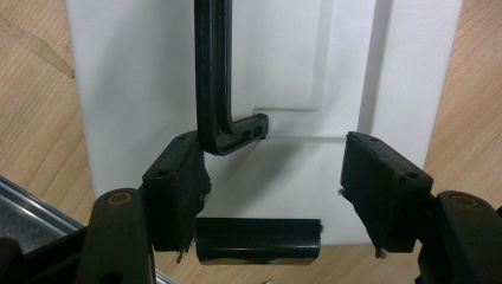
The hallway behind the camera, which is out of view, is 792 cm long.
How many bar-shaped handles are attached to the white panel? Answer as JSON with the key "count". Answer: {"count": 1}
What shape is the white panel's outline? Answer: The white panel looks roughly rectangular.
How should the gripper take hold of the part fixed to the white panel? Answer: Close the fingers around its long bar.
Sanity check: how long is the thing near (x=257, y=240) really? Answer: About 67 millimeters, I think.
Compute the depth of the thing near (x=257, y=240) in camera coordinates. Answer: It's about 138 millimeters away.
Width across the thing near (x=257, y=240), please. Answer: Best guess: 24 millimeters.
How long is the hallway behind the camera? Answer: The hallway is 792 cm long.
